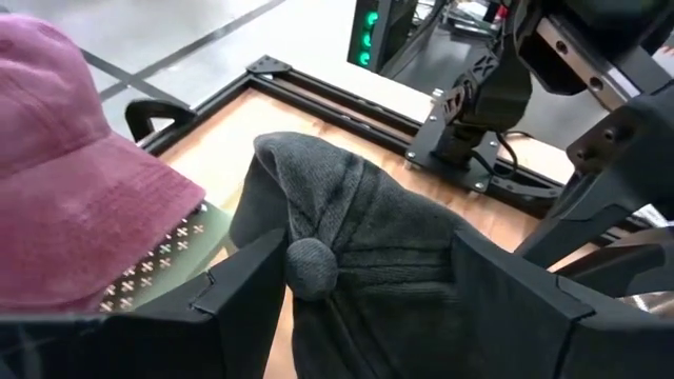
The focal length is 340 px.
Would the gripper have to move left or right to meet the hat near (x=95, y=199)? left
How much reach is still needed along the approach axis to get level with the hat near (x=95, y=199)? 7.7 centimeters
